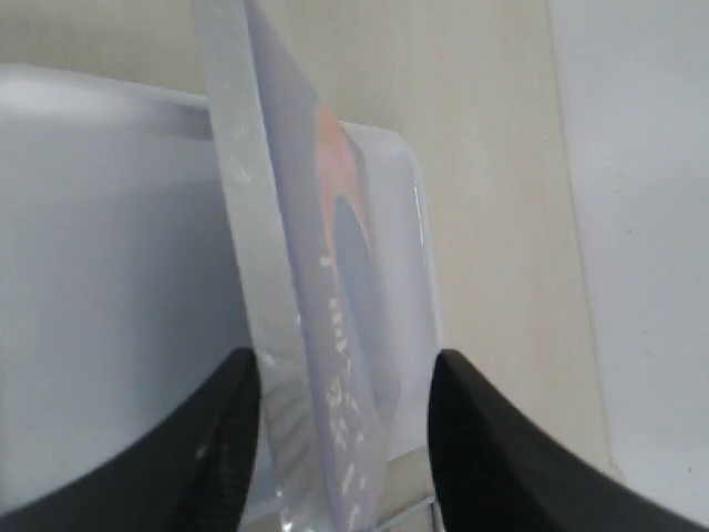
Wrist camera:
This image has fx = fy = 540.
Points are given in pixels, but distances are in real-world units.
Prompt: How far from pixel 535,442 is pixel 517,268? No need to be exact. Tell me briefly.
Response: It's about 15 inches.

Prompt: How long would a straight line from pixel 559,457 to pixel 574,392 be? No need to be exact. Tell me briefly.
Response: Approximately 18 inches.

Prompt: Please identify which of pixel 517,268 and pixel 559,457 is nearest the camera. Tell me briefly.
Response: Pixel 559,457 is nearer.

